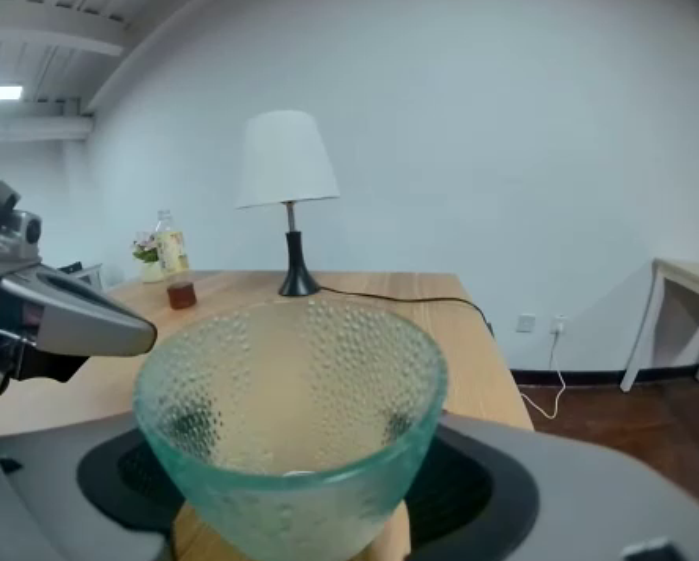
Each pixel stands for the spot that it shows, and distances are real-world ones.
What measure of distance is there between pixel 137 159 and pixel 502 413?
8.051 ft

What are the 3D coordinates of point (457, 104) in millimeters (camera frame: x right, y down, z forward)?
(498, -749, 897)

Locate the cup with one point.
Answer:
(290, 410)

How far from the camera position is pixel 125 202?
1537 millimetres

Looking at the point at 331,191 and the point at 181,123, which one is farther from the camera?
the point at 181,123

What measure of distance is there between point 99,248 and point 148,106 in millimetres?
1836

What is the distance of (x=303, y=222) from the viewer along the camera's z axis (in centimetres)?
123.5

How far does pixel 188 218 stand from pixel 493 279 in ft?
6.242

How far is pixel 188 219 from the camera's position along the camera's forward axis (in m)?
1.421

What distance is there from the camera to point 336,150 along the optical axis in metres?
1.082

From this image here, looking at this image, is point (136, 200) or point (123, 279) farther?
point (123, 279)

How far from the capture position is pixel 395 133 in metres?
1.000

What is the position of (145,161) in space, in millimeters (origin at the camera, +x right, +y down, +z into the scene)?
(-1564, -990, 1344)

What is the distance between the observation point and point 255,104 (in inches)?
42.09

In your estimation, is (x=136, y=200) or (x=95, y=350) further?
(x=136, y=200)

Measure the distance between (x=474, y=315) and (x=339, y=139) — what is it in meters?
1.033

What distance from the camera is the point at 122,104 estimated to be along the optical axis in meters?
1.203

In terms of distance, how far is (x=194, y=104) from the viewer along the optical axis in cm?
112.3
